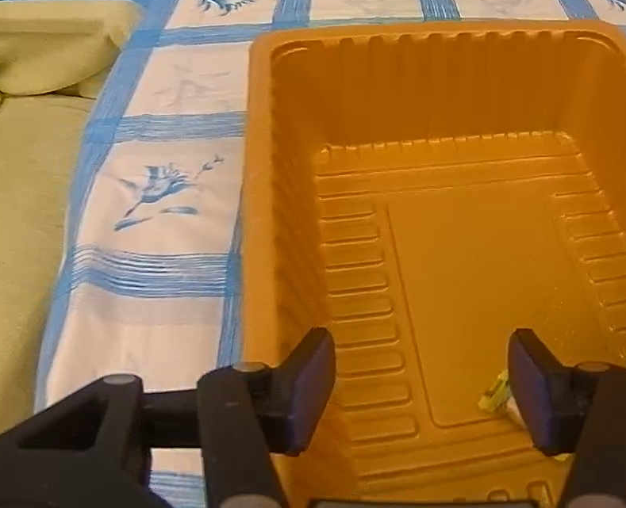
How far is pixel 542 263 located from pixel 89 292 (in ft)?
0.73

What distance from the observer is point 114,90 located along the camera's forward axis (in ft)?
1.27

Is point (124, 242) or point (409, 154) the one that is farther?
point (409, 154)

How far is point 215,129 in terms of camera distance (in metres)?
0.35

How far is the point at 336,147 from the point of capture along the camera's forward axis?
334 millimetres

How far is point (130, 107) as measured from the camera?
1.221ft

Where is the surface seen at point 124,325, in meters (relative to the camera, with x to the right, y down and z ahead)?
(-0.090, 0.035, 0.272)

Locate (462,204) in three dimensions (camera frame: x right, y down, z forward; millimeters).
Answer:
(78, -26, 303)

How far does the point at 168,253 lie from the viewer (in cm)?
29.7

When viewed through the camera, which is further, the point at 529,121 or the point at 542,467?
the point at 529,121

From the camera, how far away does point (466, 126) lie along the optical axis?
32.8 cm

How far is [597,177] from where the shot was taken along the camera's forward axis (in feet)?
1.00

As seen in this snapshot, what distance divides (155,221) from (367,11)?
244mm

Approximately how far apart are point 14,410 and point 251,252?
0.62 meters

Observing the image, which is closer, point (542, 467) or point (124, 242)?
point (542, 467)

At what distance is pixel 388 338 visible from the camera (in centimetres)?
25.9

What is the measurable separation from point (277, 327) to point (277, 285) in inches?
0.68

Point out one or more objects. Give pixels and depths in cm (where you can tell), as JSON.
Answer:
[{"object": "small yellow-wrapped candy", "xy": [494, 395]}, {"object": "orange plastic tray", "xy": [282, 203], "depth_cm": 24.1}]
